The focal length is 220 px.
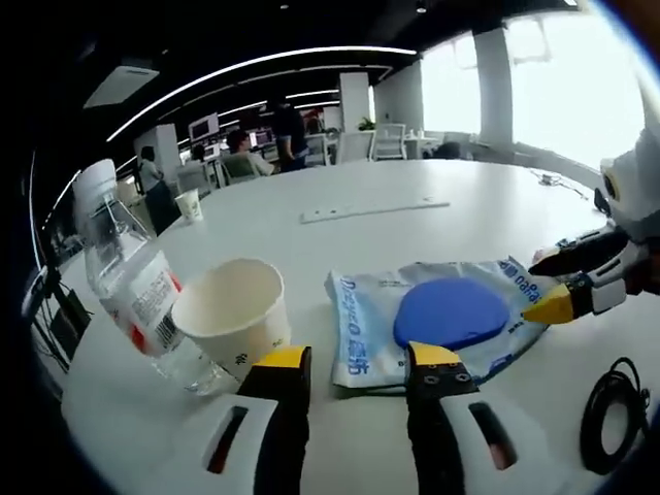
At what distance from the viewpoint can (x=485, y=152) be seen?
2.03 m

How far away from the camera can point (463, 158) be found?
2.27 meters

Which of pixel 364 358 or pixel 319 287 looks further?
pixel 319 287

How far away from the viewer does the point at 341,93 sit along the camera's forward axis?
4325 mm

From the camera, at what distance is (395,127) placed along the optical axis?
2.71 meters

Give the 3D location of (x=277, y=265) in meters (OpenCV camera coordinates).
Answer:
(-0.094, 0.015, 0.274)

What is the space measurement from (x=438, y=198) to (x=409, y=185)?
119mm

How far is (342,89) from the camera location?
14.039ft

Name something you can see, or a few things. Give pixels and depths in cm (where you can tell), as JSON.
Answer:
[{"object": "long white strip", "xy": [372, 211], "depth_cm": 39.7}, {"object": "black cable", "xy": [608, 413]}, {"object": "white table", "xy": [341, 196], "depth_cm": 49.2}, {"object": "paper cup", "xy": [231, 315]}, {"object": "clear water bottle", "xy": [132, 285]}]

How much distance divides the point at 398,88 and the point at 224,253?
554.7 centimetres

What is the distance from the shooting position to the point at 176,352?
15.2 centimetres

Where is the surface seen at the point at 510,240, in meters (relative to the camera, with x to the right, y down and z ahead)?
(0.254, -0.021, 0.277)

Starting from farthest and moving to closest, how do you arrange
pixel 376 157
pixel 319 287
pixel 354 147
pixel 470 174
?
1. pixel 376 157
2. pixel 354 147
3. pixel 470 174
4. pixel 319 287

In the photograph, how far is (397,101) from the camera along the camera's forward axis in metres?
4.21

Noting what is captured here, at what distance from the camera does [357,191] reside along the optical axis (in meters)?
0.52

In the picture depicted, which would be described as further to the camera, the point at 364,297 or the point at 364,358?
the point at 364,297

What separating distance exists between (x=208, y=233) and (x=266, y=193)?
25.3 cm

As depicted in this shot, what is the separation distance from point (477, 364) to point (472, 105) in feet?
11.75
